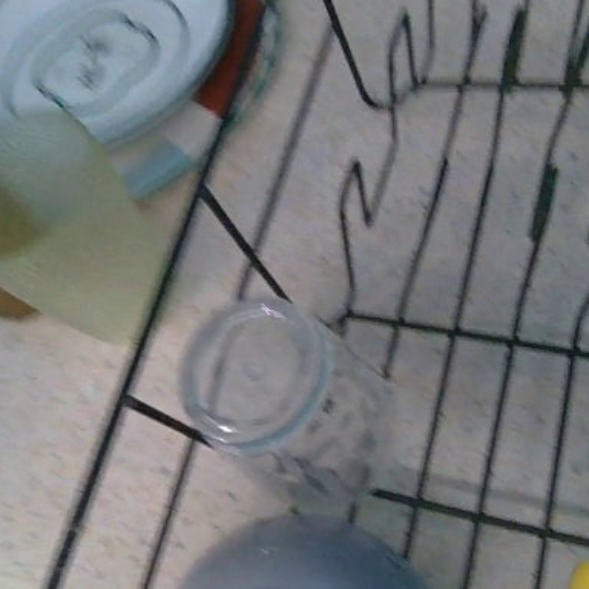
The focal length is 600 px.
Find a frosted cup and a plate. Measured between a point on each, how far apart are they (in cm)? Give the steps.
Frosted cup: pixel (39, 212), depth ≈ 24.6 cm
Plate: pixel (117, 62), depth ≈ 39.9 cm
Gap across the image ≈ 14.1 cm
Depth gap = 39.9 − 24.6 = 15.3 cm
Straight-line distance = √(gap across the image² + depth gap²) = √(14.1² + 15.3²) = 20.8 cm
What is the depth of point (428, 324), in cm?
30.3
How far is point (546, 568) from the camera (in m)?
0.25
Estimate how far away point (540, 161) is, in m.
0.32
